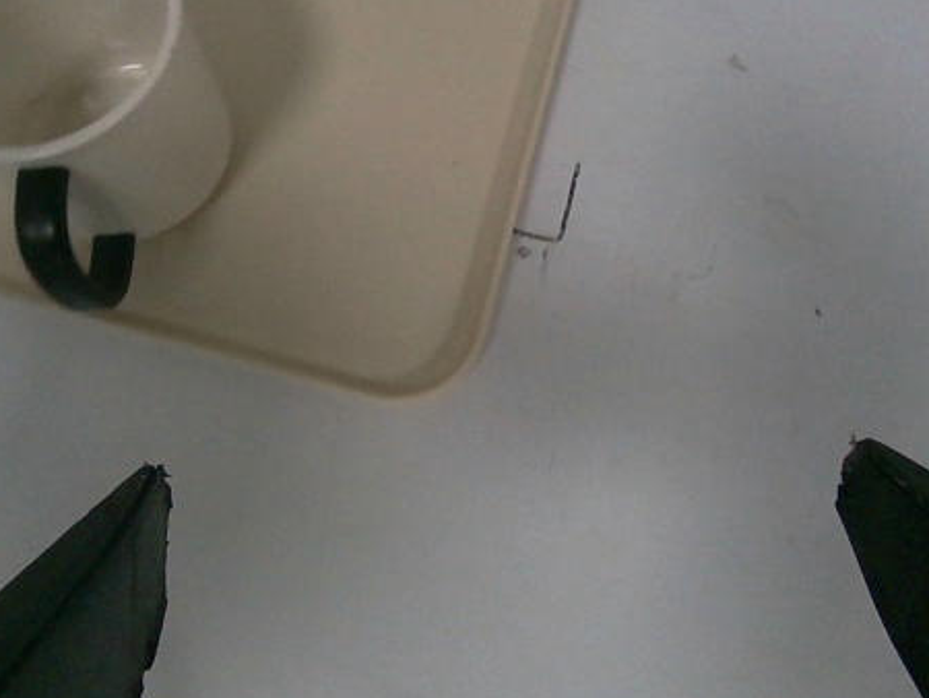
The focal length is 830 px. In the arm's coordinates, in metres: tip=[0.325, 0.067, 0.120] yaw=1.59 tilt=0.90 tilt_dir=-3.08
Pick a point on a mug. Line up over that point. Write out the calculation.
Mug: at (42, 50)
Where the gripper would land: (447, 558)
Offset right in the picture ≈ -0.157 m
Offset up in the picture ≈ 0.180 m
Picture right, in the arm's axes = (cos(yaw), sin(yaw)) = (cos(1.59), sin(1.59)) = (-0.019, 1.000)
Picture up, in the arm's axes = (-sin(yaw), cos(yaw)) = (-1.000, -0.019)
Move = offset right · picture right + offset up · picture up = -0.157 · (-0.019, 1.000) + 0.180 · (-1.000, -0.019) = (-0.177, -0.160) m
Goal = tip + move = (0.325, 0.067) + (-0.177, -0.160) = (0.148, -0.093) m
Distance to move = √((-0.177)² + (-0.160)²) = 0.239 m
Lined up already (within 0.02 m)? 0.239 ≥ 0.02, so no
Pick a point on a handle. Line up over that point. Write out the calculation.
Handle: at (42, 184)
Where the gripper would land: (447, 558)
Offset right in the picture ≈ -0.127 m
Offset up in the picture ≈ 0.103 m
Picture right, in the arm's axes = (cos(yaw), sin(yaw)) = (cos(1.59), sin(1.59)) = (-0.019, 1.000)
Picture up, in the arm's axes = (-sin(yaw), cos(yaw)) = (-1.000, -0.019)
Move = offset right · picture right + offset up · picture up = -0.127 · (-0.019, 1.000) + 0.103 · (-1.000, -0.019) = (-0.101, -0.129) m
Goal = tip + move = (0.325, 0.067) + (-0.101, -0.129) = (0.224, -0.062) m
Distance to move = √((-0.101)² + (-0.129)²) = 0.164 m
Lined up already (within 0.02 m)? 0.164 ≥ 0.02, so no
